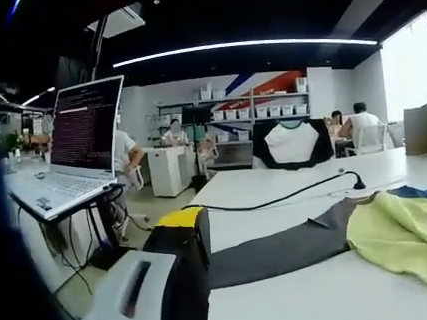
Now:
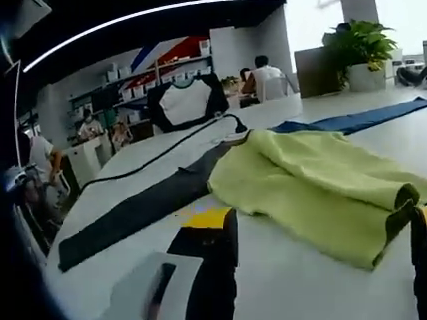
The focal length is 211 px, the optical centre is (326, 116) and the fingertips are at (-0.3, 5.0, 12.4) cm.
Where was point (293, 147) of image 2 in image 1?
[423, 216]
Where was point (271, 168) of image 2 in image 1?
[404, 233]
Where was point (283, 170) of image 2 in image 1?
[417, 237]
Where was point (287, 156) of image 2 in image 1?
[420, 225]
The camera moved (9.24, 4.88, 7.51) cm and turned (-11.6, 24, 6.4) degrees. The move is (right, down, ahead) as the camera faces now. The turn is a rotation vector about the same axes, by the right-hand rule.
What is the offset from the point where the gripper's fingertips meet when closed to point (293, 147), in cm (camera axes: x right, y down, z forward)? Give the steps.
Same point in image 1: (423, 216)
Lens distortion: too large to triangulate
Depth by eye ≈ 33.7 cm
Right of the camera = (x − centre x) × depth ÷ focal length = (293 − 326) × 33.7 ÷ 211 = -5.3 cm
Down from the camera = (y − centre y) × depth ÷ focal length = (147 − 116) × 33.7 ÷ 211 = 5.0 cm
Offset = (right, down, depth) − fingertips = (-5.3, 5.0, 33.7) − (-0.3, 5.0, 12.4) = (-5.0, 0.0, 21.3) cm
Is that point where the fingertips would close? no
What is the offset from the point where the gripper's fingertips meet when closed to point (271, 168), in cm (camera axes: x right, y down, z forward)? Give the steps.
Same point in image 1: (404, 233)
Lens distortion: too large to triangulate
Depth by eye ≈ 29.2 cm
Right of the camera ≈ -8.0 cm
Down from the camera ≈ 7.5 cm
Offset = (right, down, depth) − fingertips = (-8.0, 7.5, 29.2) − (-0.3, 5.0, 12.4) = (-7.7, 2.5, 16.8) cm
Is that point where the fingertips would close? no
